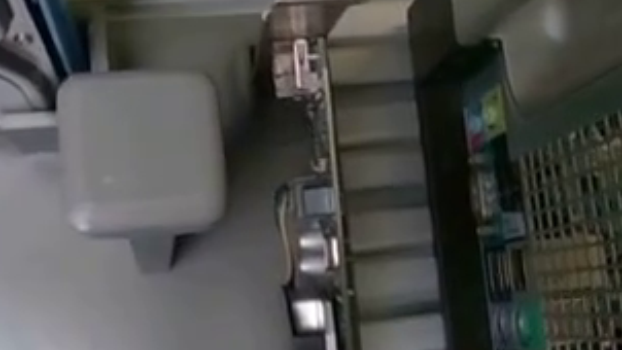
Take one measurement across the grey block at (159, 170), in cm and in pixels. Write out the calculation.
True size ≈ 2.9 cm
Endpoints: (63, 175), (225, 167)
Size in pixels = √((225 − 63)² + (175 − 167)²) = 162 px
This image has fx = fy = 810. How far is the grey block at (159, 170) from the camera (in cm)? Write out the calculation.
Depth = focal length × true size ÷ size in pixels = 810 × 2.9 ÷ 162 = 14.5 cm
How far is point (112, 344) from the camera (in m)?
0.271
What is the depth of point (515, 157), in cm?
24.9
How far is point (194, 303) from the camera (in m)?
0.277
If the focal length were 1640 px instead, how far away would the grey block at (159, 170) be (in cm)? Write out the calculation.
Depth = focal length × true size ÷ size in pixels = 1640 × 2.9 ÷ 162 = 29.4 cm
